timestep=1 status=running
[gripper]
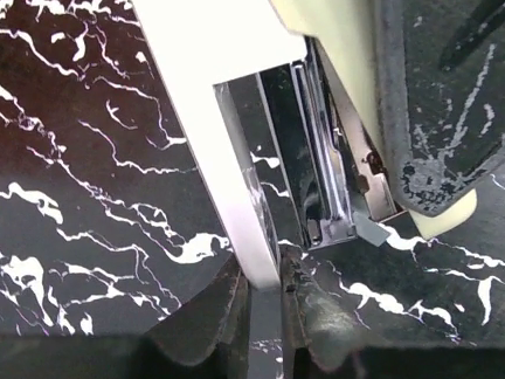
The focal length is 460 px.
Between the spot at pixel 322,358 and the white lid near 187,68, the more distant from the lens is the white lid near 187,68.
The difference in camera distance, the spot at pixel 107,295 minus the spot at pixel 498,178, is 9.0 cm.
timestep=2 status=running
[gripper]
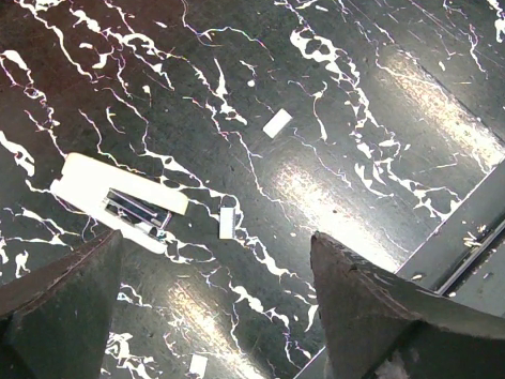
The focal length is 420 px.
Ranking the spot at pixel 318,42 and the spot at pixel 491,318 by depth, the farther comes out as the spot at pixel 318,42.
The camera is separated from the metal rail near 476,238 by 37.3 cm.
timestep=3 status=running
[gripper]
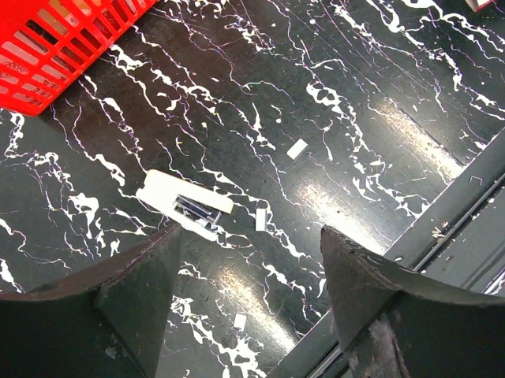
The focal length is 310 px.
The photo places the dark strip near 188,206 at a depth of 34.8 cm.
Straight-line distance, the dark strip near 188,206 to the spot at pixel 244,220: 6.6 cm.
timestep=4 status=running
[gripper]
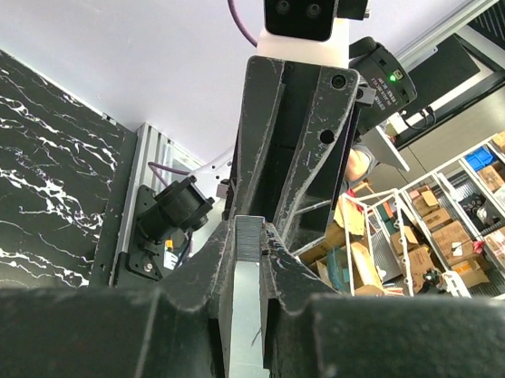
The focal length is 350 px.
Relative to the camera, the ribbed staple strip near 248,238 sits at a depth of 15.0 cm.
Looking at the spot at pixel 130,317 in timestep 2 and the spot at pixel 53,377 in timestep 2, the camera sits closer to the spot at pixel 53,377 in timestep 2.
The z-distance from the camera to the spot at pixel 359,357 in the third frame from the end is 10.0 cm.
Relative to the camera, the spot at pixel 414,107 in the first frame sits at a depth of 8.2 cm.
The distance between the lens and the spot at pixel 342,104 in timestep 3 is 37.0 cm.
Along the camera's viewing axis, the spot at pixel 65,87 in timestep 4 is 70.3 cm out.
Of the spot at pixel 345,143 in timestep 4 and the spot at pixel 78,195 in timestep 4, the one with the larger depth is the spot at pixel 78,195 in timestep 4.
